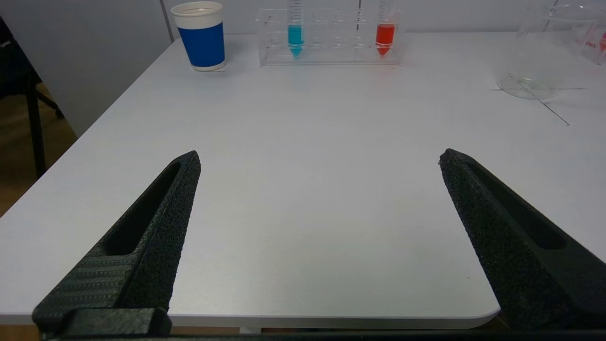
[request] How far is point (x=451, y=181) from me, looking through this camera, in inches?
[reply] About 4.5 in.
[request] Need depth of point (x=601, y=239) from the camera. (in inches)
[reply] About 9.7 in.
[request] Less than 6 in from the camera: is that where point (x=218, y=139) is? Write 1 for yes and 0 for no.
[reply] 0
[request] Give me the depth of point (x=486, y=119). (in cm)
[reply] About 38.4 cm.
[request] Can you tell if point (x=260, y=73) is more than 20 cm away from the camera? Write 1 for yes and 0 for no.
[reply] 1
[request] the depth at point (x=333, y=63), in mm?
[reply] About 527 mm.
